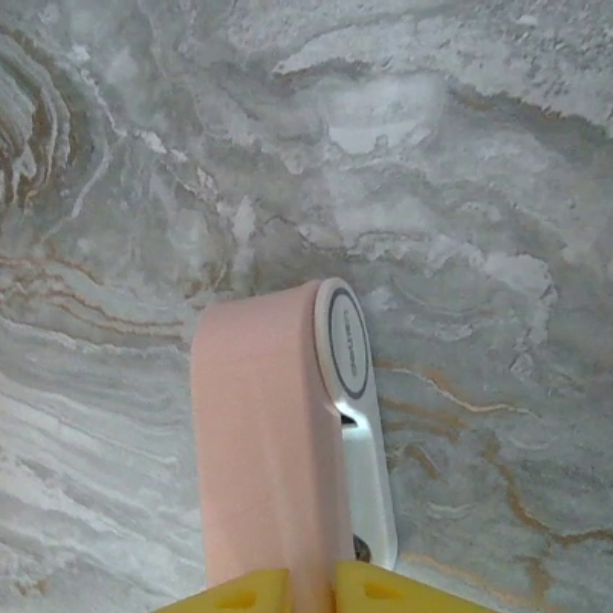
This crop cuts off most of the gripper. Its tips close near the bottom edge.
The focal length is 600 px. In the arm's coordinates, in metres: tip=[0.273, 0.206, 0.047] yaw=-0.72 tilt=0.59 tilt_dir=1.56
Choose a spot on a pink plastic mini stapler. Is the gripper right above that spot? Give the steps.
Pink plastic mini stapler: at (265, 460)
Where the gripper would land: (311, 593)
Error right in the picture ≈ -0.007 m
Error up in the picture ≈ 0.020 m
Picture right, in the arm's axes = (cos(yaw), sin(yaw)) = (cos(-0.72), sin(-0.72)) = (0.752, -0.659)
Picture up, in the arm's axes = (-sin(yaw), cos(yaw)) = (0.659, 0.752)
Move = error right × picture right + error up × picture up = -0.007 × (0.752, -0.659) + 0.020 × (0.659, 0.752) = (0.008, 0.020) m
Target = tip + move = (0.273, 0.206) + (0.008, 0.020) = (0.281, 0.226) m
Distance to move = √(0.008² + 0.020²) = 0.022 m
Lined up (within 0.02 m)? 0.022 ≥ 0.02, so no
